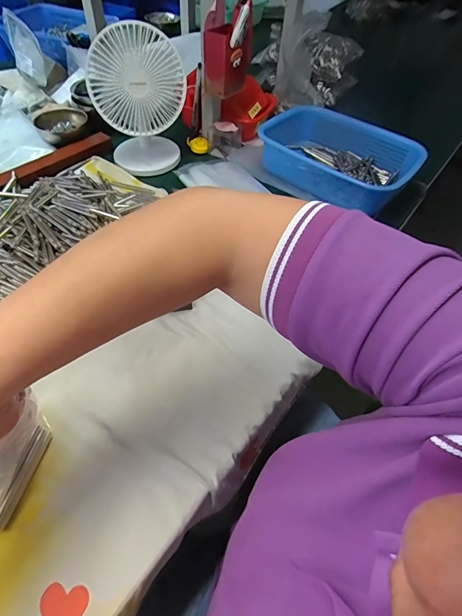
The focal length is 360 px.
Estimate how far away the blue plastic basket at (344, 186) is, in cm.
69.6
